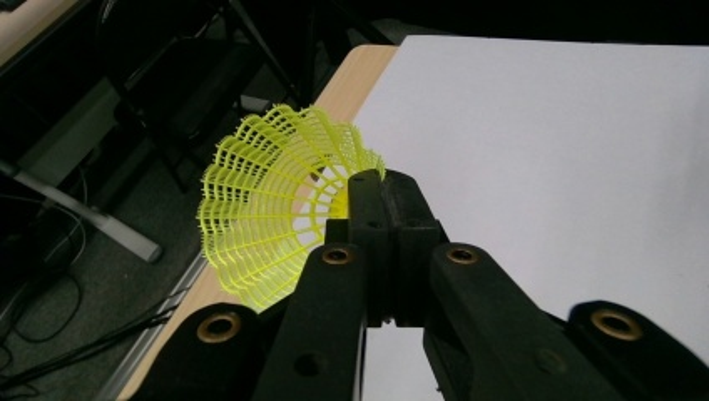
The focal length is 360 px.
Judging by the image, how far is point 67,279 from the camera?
4.658 feet

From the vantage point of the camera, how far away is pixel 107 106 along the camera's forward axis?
1391mm

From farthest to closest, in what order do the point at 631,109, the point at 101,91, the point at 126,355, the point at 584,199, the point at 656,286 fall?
the point at 101,91
the point at 126,355
the point at 631,109
the point at 584,199
the point at 656,286

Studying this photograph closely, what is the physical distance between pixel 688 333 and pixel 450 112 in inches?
12.06

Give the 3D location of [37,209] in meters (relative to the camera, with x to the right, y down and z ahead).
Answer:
(-1.350, 0.039, 1.533)

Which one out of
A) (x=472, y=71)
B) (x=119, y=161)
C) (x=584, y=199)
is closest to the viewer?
(x=584, y=199)

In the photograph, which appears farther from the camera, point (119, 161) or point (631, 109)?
point (119, 161)

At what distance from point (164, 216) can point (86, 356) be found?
0.540 m

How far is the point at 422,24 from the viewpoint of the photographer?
1347 mm

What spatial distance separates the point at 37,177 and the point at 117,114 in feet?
1.419

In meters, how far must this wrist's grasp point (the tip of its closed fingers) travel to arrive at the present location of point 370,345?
0.258

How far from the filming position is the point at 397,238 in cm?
8.6

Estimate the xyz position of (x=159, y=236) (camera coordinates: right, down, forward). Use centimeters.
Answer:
(-75.6, 13.9, 140.2)

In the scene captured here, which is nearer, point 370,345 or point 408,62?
point 370,345

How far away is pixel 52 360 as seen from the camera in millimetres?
1241

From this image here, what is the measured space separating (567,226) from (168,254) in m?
1.356

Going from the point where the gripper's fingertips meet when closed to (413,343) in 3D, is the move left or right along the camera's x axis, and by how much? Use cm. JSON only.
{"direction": "right", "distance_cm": 4.3}

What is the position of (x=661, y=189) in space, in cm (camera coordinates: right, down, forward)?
(28.4, -1.0, 33.3)

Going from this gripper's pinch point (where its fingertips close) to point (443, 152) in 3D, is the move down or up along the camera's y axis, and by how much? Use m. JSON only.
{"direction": "up", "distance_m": 0.058}

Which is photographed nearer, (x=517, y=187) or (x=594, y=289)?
(x=594, y=289)

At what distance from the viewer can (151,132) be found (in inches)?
40.39

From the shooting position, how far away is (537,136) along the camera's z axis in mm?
399

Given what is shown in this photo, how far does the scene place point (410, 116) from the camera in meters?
0.467

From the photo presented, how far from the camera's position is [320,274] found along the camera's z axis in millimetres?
70

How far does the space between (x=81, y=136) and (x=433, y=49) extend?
4.590 ft

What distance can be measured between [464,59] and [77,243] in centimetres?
170.3

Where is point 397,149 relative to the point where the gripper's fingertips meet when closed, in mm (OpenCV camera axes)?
(42, -65, 334)
